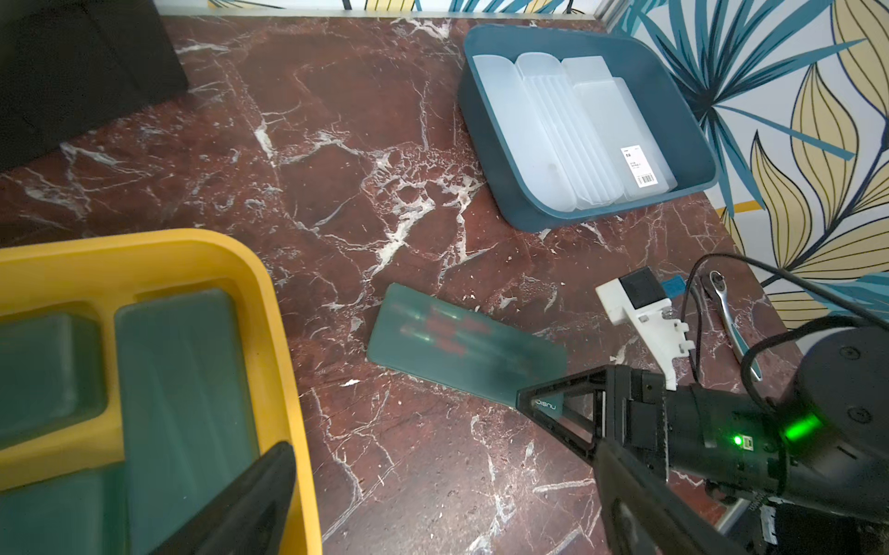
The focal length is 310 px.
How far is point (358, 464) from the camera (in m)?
0.262
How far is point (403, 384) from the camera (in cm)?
29.3
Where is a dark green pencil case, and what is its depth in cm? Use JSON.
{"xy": [461, 345], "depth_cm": 30.0}
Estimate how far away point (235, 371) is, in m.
0.226
